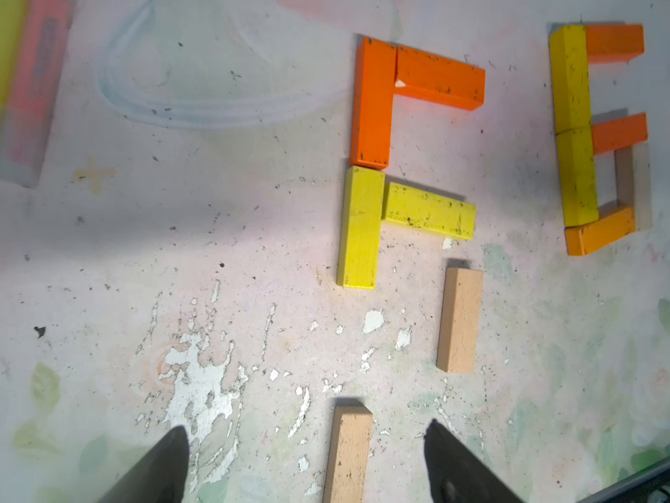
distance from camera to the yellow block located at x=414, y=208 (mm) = 236
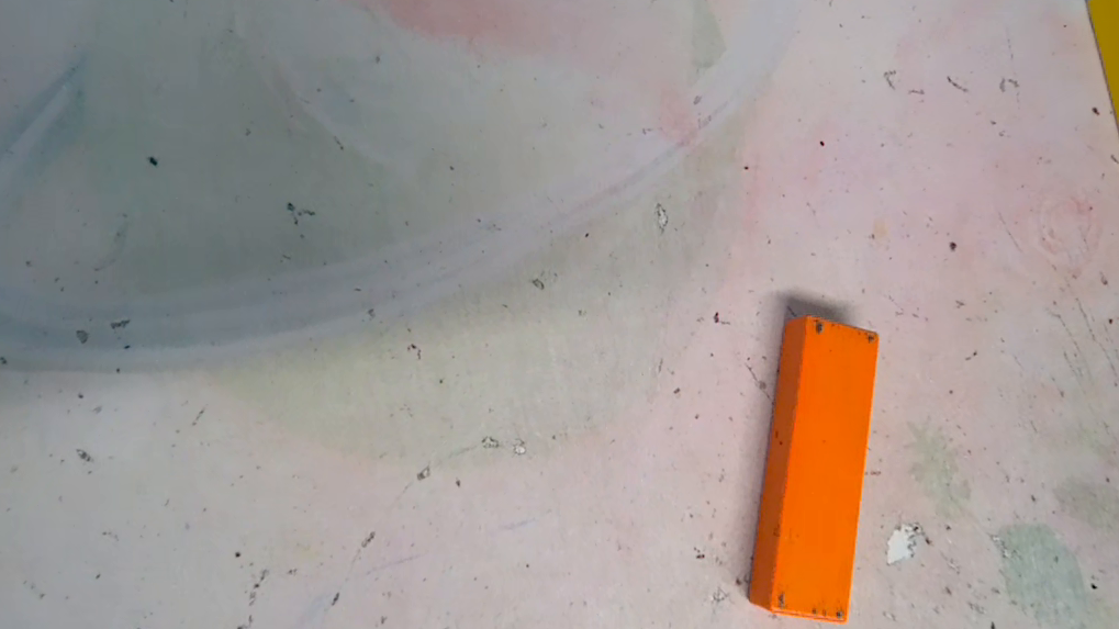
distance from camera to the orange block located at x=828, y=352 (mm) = 240
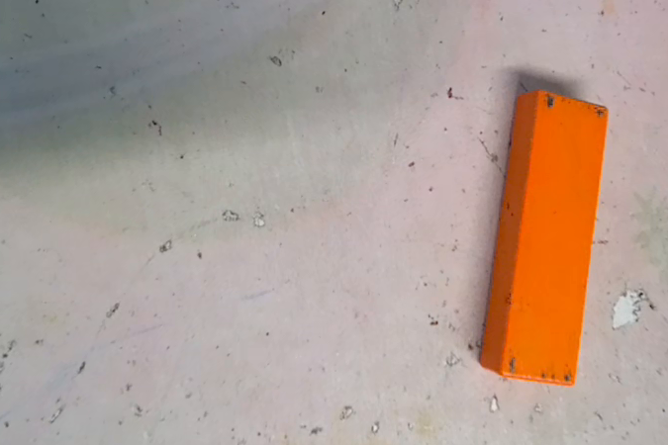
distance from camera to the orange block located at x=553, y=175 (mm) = 221
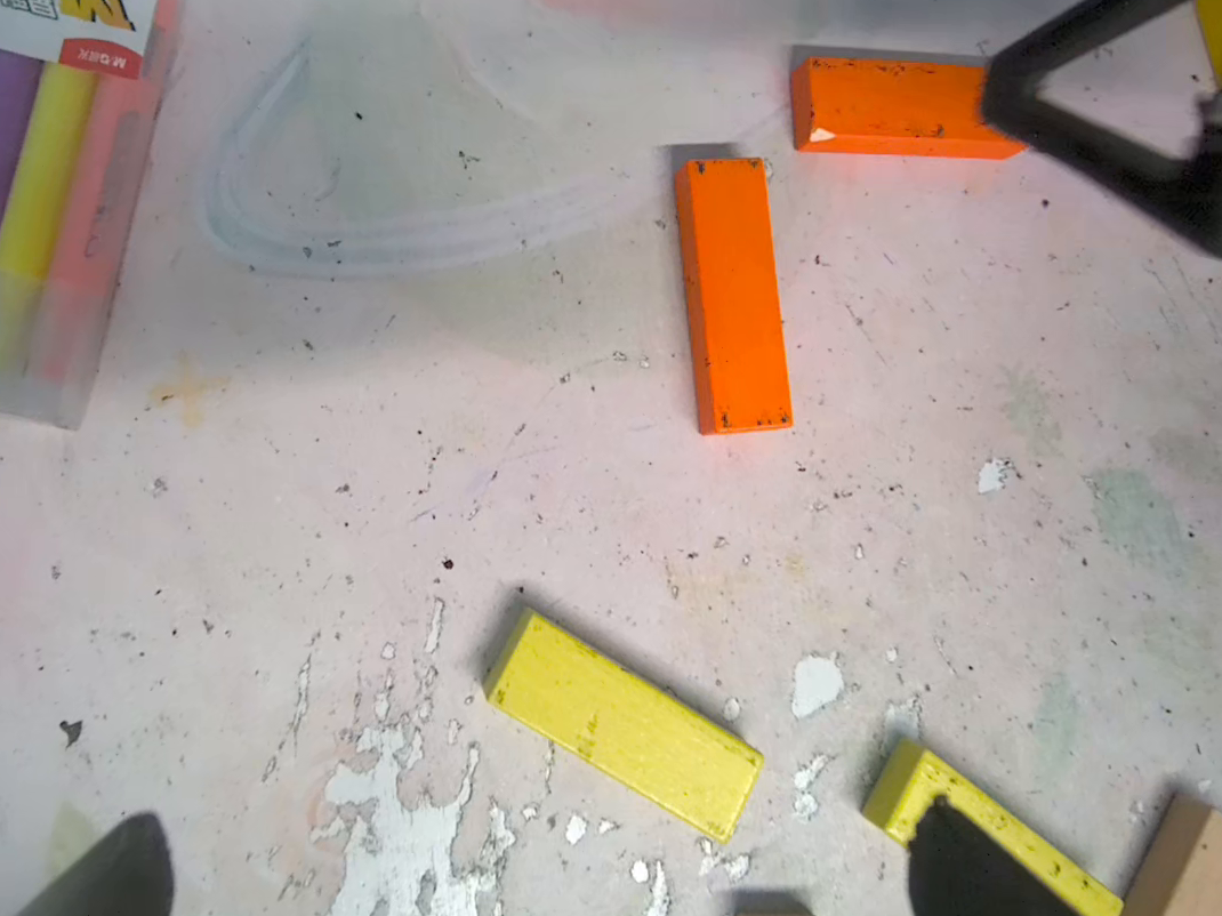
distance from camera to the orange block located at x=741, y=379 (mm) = 258
